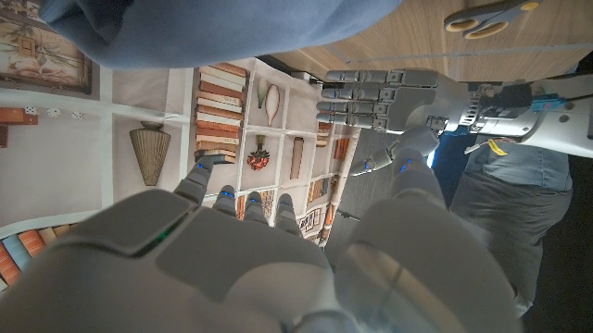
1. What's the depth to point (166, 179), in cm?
About 49.9 centimetres.
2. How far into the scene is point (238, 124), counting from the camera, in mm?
I'd say 617 millimetres.
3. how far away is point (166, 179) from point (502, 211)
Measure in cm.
About 143.4 centimetres, straight-line.
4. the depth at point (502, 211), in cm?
It's about 100.4 centimetres away.
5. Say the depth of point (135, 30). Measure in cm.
About 12.8 centimetres.
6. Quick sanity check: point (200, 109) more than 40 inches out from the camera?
No
